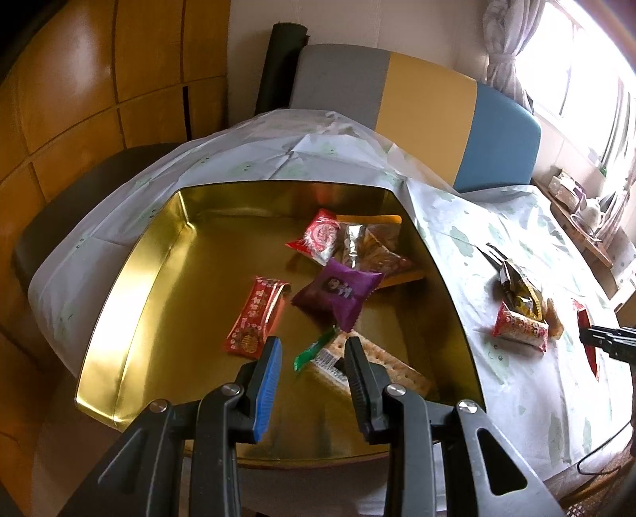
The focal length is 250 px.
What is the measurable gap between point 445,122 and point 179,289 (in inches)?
40.26

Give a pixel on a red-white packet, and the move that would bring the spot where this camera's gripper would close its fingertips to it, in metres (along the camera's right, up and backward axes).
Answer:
(318, 237), offset (0.007, 0.078, -0.124)

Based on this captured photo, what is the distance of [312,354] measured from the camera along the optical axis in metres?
0.18

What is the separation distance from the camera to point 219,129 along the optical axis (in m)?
1.15

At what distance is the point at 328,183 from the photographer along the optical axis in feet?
0.93

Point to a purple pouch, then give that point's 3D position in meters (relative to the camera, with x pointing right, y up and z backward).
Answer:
[338,288], at (0.021, -0.009, -0.193)

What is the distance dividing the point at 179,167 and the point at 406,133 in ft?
2.71

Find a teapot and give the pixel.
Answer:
(588, 211)

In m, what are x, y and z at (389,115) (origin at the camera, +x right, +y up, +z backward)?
(0.304, 0.638, -0.772)

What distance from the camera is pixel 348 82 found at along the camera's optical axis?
2.414 feet

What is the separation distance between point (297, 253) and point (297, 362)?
13.0 centimetres

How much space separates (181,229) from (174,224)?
0.061 feet

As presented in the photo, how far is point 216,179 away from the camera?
379mm

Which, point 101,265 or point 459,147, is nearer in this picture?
point 101,265

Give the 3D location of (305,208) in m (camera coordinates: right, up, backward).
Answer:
(-0.008, 0.088, -0.304)

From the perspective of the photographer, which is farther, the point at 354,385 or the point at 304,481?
the point at 304,481

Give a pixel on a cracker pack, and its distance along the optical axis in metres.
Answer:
[399, 371], 0.165 metres

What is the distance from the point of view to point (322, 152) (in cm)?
49.7

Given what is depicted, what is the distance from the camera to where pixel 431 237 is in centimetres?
31.6

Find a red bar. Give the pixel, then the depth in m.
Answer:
(256, 314), 0.194 m

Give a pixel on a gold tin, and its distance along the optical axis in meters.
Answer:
(131, 286), 0.184 meters

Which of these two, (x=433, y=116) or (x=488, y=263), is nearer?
(x=488, y=263)

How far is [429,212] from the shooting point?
36.4cm
